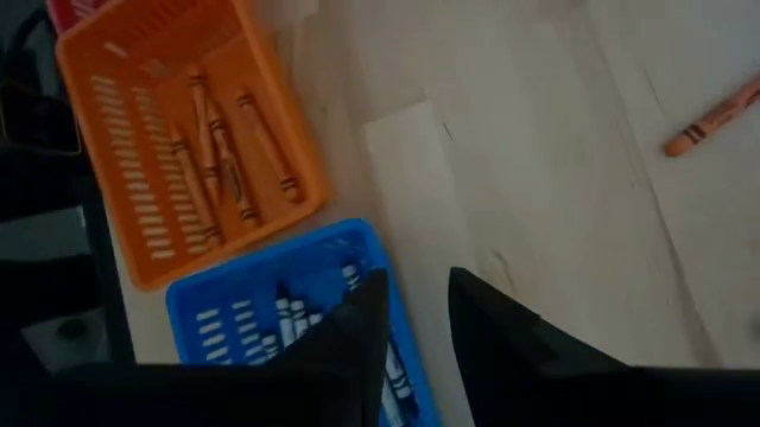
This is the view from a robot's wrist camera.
Operator: Shifting the gripper to the camera's left: is that moving closer to the orange crayon at (732,107)?
A: no
B: yes
Robot: A
Operator: Would shifting the gripper slightly leftward, as seen by the camera, bring it nearer to the orange crayon at (732,107)?
A: yes
B: no
Robot: B
